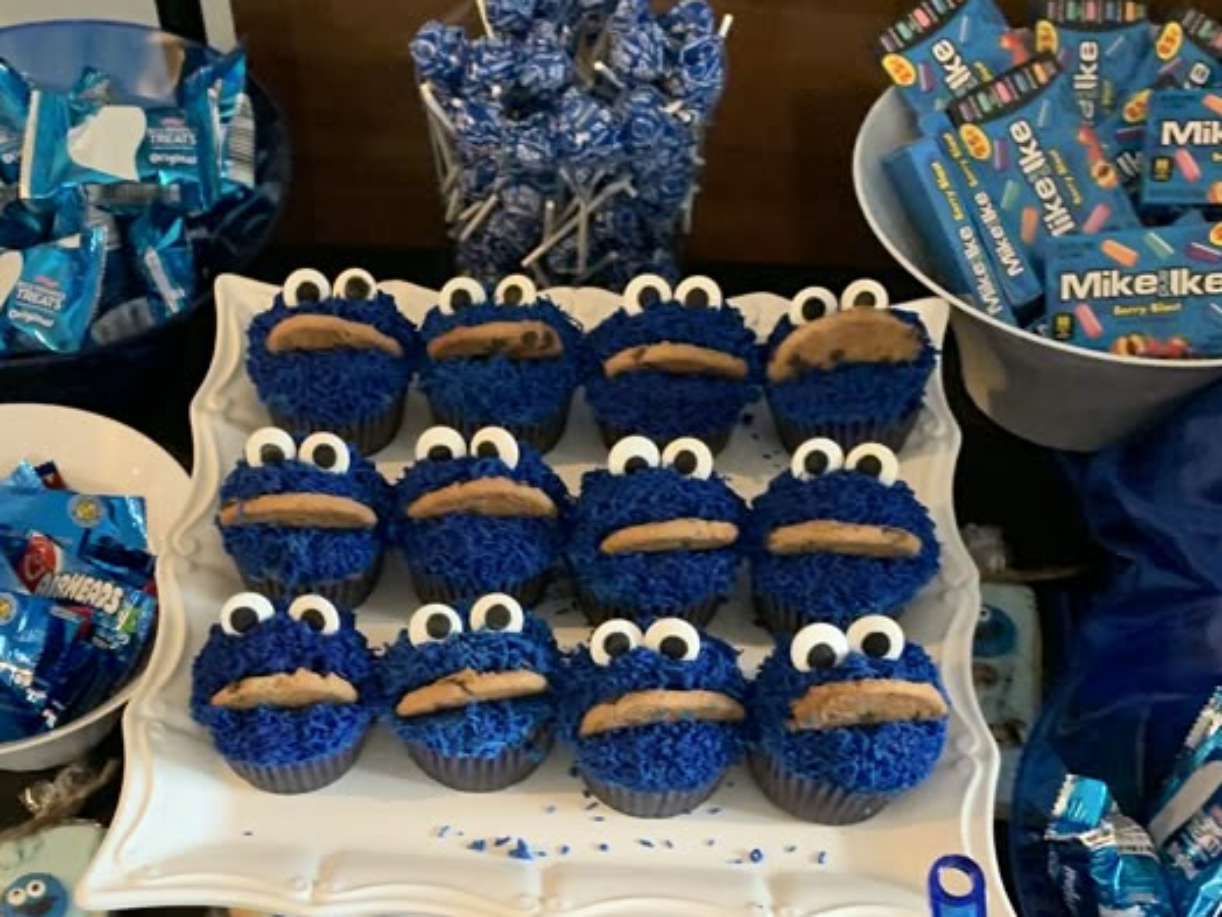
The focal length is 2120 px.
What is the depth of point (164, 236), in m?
0.877
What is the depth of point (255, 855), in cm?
70.6
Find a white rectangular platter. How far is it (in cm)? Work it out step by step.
Location: (542, 815)
Edges: (129, 724), (996, 773)
Size in pixels = √((996 - 129)² + (773 - 724)²) = 868 px
Actual size ≈ 28.7 cm
Depth = focal length · actual size / size in pixels = 2120 · 28.7 / 868 = 70.1 cm
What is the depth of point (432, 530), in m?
0.737
